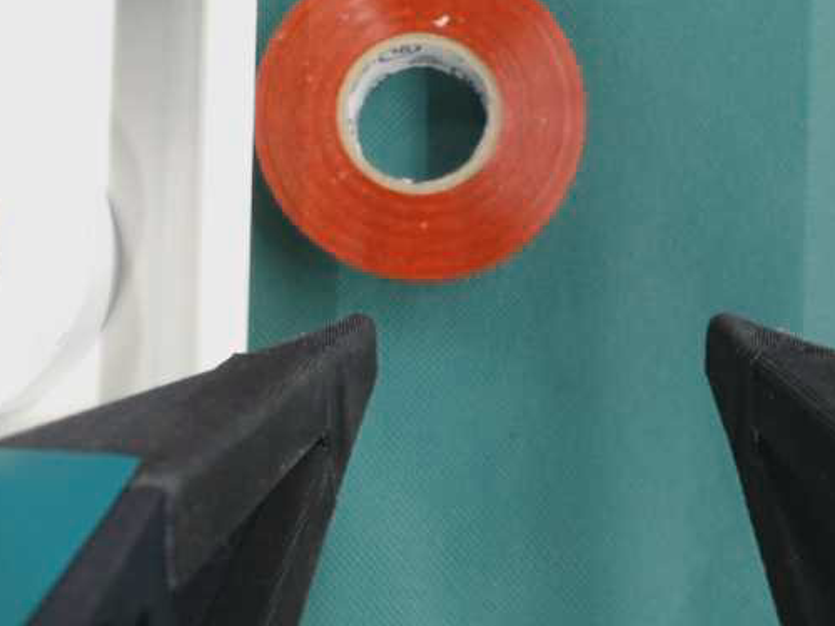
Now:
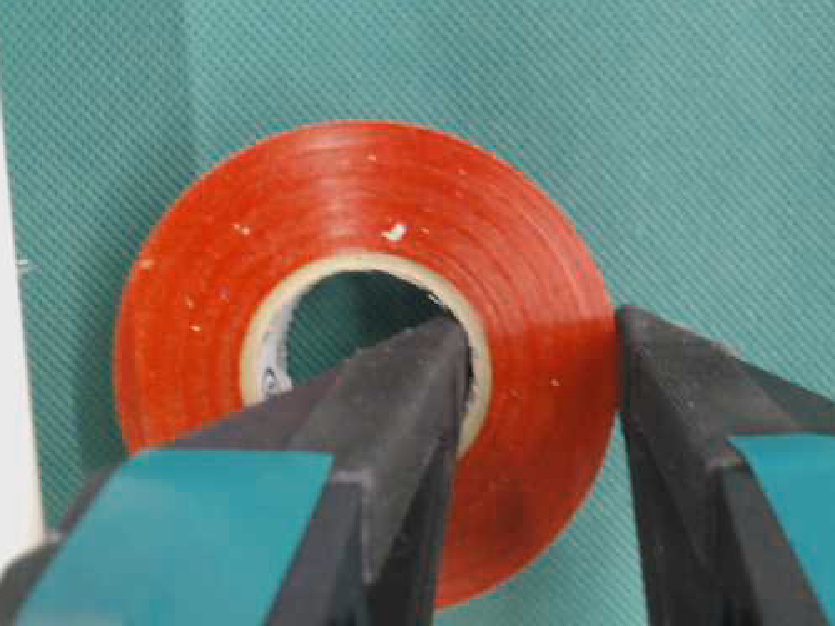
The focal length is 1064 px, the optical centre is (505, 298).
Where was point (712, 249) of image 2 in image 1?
[679, 84]
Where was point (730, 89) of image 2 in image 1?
out of view
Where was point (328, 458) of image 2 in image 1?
on the gripper
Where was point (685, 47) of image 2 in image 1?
out of view
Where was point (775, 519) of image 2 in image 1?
on the gripper
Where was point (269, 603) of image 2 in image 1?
on the gripper
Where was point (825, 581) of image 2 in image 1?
on the gripper
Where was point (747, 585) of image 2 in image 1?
on the gripper
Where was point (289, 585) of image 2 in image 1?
on the gripper
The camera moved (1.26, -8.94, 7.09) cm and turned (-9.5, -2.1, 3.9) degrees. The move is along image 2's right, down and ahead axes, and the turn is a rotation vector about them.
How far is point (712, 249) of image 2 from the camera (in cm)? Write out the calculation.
In image 1: (679, 84)
Lens distortion: small
With the camera's turn undone = (679, 84) rotated by (9.5, 2.1, -3.9) degrees = (707, -123)
Shift in y = -123 - 249 = -372 px
Pixels from centre = -123 - 298 = -421 px
Depth = (focal length * move down - pixels from centre * move ahead) / shift = (1064 * (-8.94) - (-421) * 7.09) / (-372) = (-9512.16 - (-2984.89)) / (-372) = -6527.27 / (-372) = 17.5 cm
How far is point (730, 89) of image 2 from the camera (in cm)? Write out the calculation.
In image 1: out of view, so can't triangulate
Estimated depth: about 17.2 cm
